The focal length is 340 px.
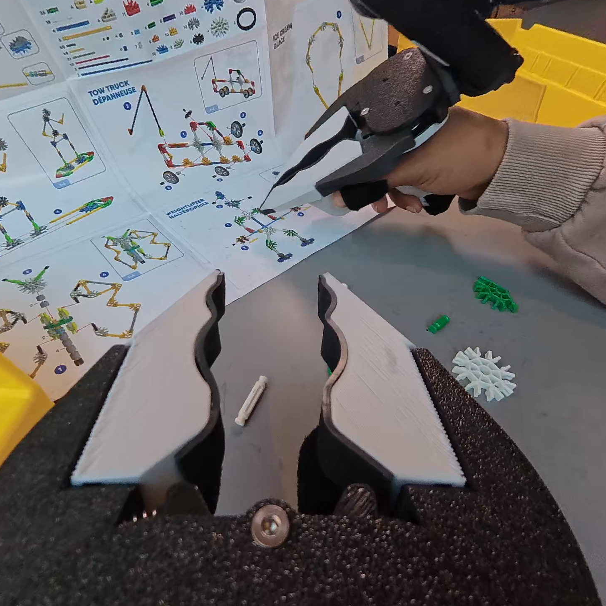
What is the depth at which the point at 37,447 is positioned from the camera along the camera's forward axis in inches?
2.45

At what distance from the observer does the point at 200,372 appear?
8.3 cm

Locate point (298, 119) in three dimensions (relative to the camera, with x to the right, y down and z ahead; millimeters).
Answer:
(-7, -225, 421)

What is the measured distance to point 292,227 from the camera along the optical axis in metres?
0.331

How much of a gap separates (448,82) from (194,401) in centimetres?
24.1

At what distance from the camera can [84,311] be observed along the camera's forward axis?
23.5cm

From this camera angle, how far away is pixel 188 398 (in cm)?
7.6

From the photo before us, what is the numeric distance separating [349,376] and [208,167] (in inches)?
14.17

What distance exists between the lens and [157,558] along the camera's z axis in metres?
0.046

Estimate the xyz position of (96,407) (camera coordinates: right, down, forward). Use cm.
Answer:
(-4.7, 2.4, 7.2)

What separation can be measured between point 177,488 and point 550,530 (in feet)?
0.208

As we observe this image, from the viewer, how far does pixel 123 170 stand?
0.337 meters

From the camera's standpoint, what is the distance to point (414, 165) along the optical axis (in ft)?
0.824

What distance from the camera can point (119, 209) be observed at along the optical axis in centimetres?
31.7

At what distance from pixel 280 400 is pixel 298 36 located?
379 mm

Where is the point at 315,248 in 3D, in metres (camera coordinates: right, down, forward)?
(0.010, -0.049, 0.312)

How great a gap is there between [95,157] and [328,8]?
0.951 ft

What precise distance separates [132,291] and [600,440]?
32.6 centimetres
